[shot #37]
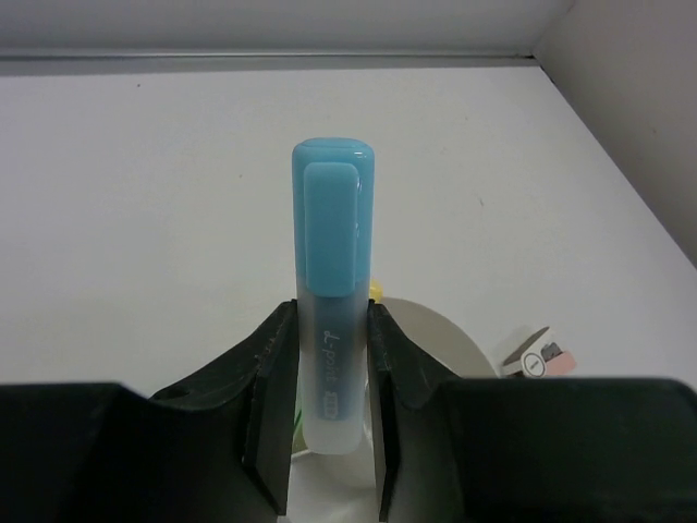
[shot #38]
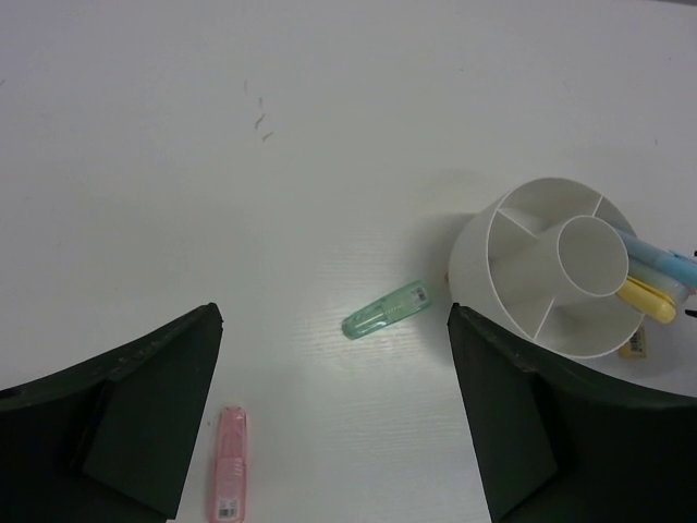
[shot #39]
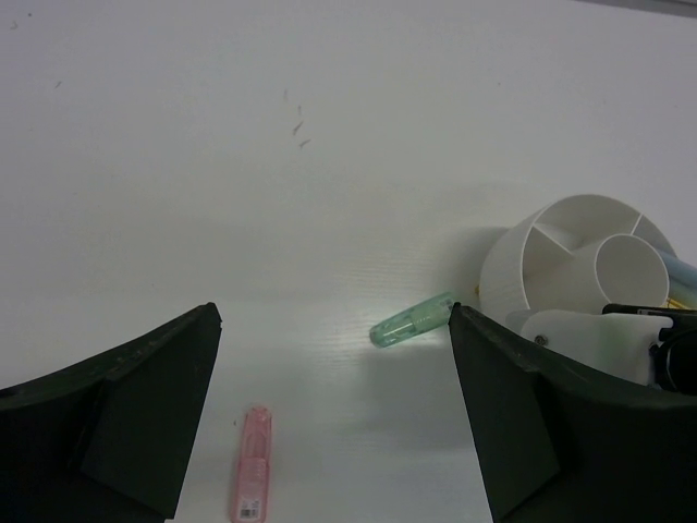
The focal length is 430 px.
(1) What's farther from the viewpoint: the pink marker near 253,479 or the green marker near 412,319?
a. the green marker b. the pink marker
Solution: a
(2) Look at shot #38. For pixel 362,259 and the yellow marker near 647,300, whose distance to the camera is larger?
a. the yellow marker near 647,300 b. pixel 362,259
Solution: b
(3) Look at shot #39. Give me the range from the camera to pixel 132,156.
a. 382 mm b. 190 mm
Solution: a
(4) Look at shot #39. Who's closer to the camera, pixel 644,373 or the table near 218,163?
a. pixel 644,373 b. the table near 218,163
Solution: a
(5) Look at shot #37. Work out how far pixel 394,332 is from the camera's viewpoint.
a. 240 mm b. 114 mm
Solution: b
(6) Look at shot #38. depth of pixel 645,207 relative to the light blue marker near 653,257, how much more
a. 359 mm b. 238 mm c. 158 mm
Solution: c
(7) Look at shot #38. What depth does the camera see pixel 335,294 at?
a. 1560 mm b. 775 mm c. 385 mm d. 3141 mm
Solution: c
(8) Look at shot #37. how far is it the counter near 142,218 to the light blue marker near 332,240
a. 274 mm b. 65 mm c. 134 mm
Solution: a
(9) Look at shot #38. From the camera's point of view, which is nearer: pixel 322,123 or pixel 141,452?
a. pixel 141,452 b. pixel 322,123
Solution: a
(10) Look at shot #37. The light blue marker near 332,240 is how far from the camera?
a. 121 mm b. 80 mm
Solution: a
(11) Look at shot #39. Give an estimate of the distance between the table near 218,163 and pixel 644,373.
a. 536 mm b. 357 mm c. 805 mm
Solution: b
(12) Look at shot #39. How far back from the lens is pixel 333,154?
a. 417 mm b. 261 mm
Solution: a
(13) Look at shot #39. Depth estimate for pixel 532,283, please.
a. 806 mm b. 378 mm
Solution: b
